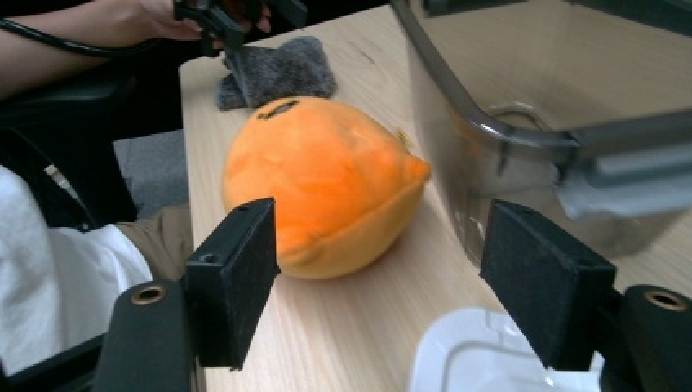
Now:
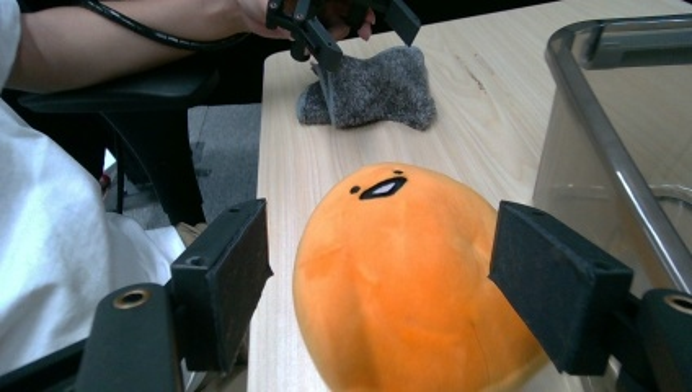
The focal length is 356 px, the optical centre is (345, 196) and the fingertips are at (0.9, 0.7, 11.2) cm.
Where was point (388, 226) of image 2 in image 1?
[285, 128]
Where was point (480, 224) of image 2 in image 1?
[356, 121]
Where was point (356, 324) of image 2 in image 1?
[268, 189]
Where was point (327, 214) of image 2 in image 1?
[242, 136]
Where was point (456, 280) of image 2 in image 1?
[336, 146]
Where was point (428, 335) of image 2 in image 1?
[320, 182]
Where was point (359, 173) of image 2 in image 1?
[263, 108]
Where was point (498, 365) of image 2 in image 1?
[373, 195]
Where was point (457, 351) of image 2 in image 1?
[341, 189]
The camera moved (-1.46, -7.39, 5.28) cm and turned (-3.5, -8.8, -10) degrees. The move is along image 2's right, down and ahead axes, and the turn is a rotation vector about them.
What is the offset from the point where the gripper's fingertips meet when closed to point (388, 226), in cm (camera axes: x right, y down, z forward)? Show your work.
Match in image 1: (285, 128)
Lens distortion: small
With the camera's turn undone = (285, 128) rotated by (3.5, 8.8, 10) degrees = (354, 101)
Parallax in y = 101 - 226 = -125 px
Pixels from centre = 101 - 196 = -95 px
Depth = (focal length * move down - pixels from centre * move ahead) / parallax = (356 * (-7.39) - (-95) * 5.28) / (-125) = (-2630.84 - (-501.6)) / (-125) = -2129.24 / (-125) = 17.0 cm
Right of the camera = (x - centre x) * depth / focal length = (388 - 345) * 17.0 / 356 = 2.1 cm
Down from the camera = (y - centre y) * depth / focal length = (226 - 196) * 17.0 / 356 = 1.4 cm
Offset = (right, down, depth) - fingertips = (2.1, 1.4, 17.0) - (0.9, 0.7, 11.2) = (1.2, 0.7, 5.8) cm
Would the fingertips close on that exact spot? no
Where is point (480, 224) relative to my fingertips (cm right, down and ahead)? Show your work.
Match in image 1: (356, 121)
Lens distortion: small
With the camera's turn undone = (356, 121) rotated by (3.5, 8.8, 10) degrees = (427, 104)
Parallax in y = 104 - 224 = -120 px
Pixels from centre = 104 - 196 = -92 px
Depth = (focal length * move down - pixels from centre * move ahead) / parallax = (356 * (-7.39) - (-92) * 5.28) / (-120) = (-2630.84 - (-485.76)) / (-120) = -2145.08 / (-120) = 17.9 cm
Right of the camera = (x - centre x) * depth / focal length = (480 - 345) * 17.9 / 356 = 6.8 cm
Down from the camera = (y - centre y) * depth / focal length = (224 - 196) * 17.9 / 356 = 1.4 cm
Offset = (right, down, depth) - fingertips = (6.8, 1.4, 17.9) - (0.9, 0.7, 11.2) = (5.9, 0.7, 6.7) cm
Would the fingertips close on that exact spot? no
